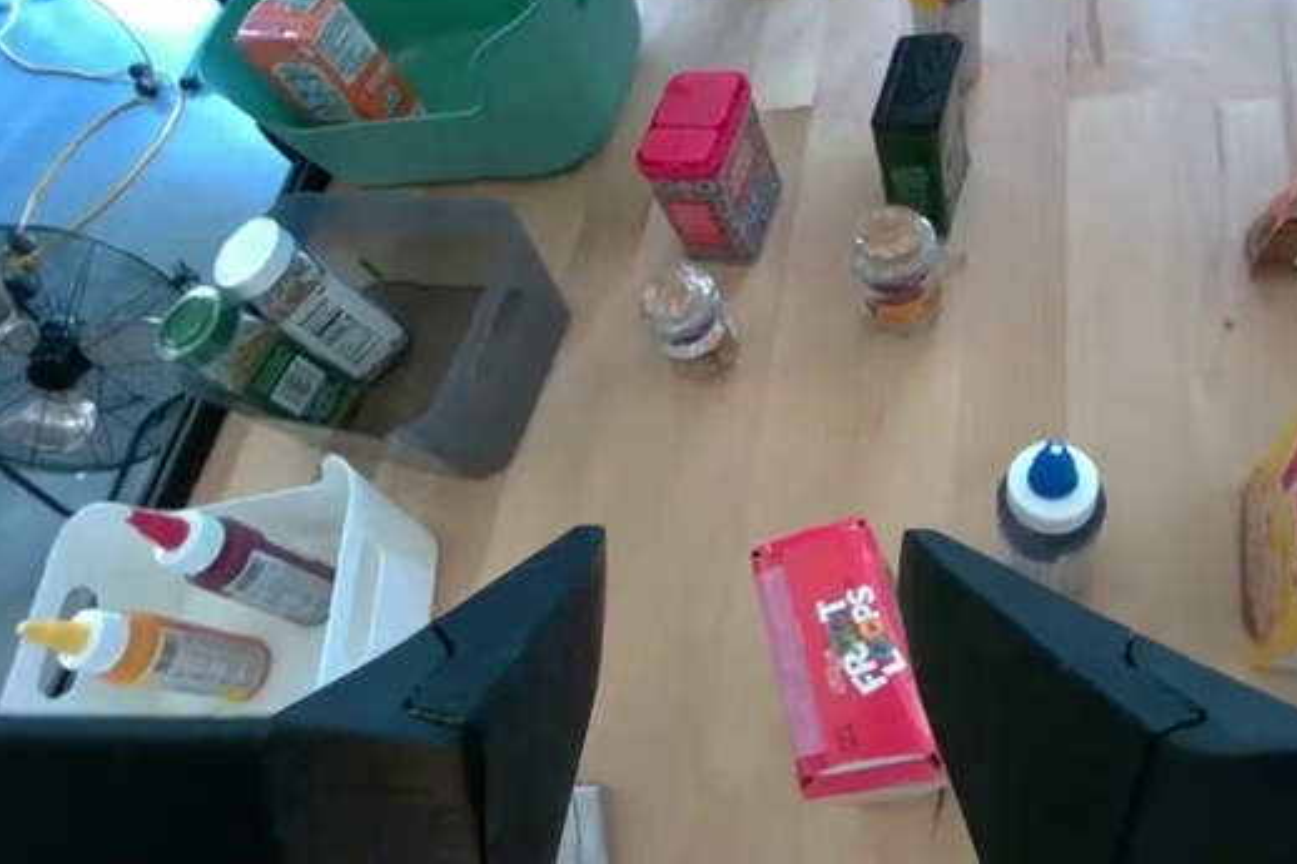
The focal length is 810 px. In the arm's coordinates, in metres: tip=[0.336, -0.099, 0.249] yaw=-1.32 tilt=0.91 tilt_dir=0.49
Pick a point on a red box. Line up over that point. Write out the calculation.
Red box: at (837, 647)
Going straight down, the gripper lands at: (859, 724)
Offset right in the image ~ -0.004 m
Offset up in the image ~ 0.021 m
Image right, in the arm's axes = (cos(yaw), sin(yaw)) = (cos(-1.32), sin(-1.32)) = (0.248, -0.969)
Image up, in the arm's axes = (-sin(yaw), cos(yaw)) = (0.969, 0.248)
Move = offset right * image right + offset up * image up = -0.004 * (0.248, -0.969) + 0.021 * (0.969, 0.248) = (0.019, 0.009) m
New position = tip + move = (0.336, -0.099) + (0.019, 0.009) = (0.355, -0.090) m
Distance to move = sqrt(0.019**2 + 0.009**2) = 0.021 m
Lined up before moving (within 0.02 m)? 0.021 >= 0.02, so no
